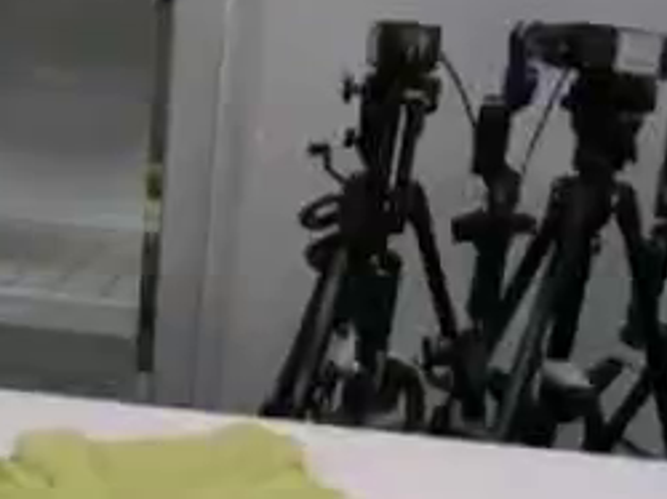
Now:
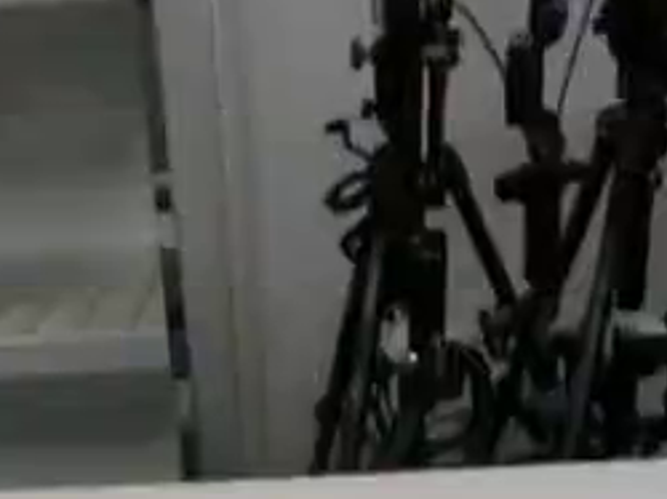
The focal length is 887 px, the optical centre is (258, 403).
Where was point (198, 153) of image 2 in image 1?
[191, 152]
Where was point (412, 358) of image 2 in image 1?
[355, 369]
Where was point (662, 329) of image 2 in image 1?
[585, 383]
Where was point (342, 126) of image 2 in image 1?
[324, 150]
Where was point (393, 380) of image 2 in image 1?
[339, 384]
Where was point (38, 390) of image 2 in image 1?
[3, 347]
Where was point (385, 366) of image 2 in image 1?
[329, 373]
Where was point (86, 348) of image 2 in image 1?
[61, 306]
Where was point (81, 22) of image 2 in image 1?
[103, 13]
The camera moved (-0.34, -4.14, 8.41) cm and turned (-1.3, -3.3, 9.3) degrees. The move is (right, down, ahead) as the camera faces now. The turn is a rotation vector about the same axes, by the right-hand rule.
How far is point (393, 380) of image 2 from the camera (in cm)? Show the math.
Same point in image 1: (339, 384)
Lens distortion: small
Corrected for the turn = (339, 384) rotated by (1.3, 3.3, -9.3) degrees = (385, 347)
Shift in y = 347 - 380 = -33 px
Pixels from centre = 347 - 403 = -56 px
Depth = (focal length · move down - pixels from centre · move ahead) / shift = (887 · (-4.14) - (-56) · 8.41) / (-33) = (-3672.18 - (-470.96)) / (-33) = -3201.22 / (-33) = 97.0 cm
